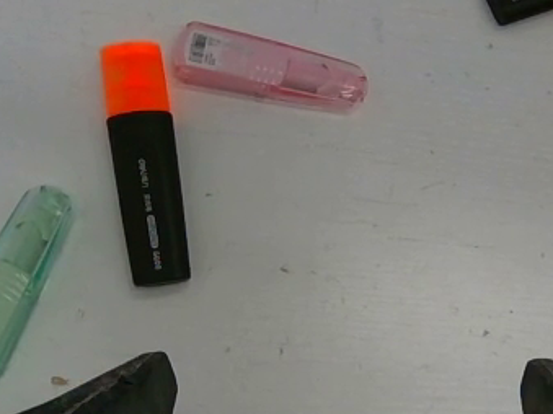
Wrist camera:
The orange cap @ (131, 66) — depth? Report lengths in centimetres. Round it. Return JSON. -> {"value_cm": 27}
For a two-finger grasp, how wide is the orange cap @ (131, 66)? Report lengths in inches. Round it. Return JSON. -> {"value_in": 1}
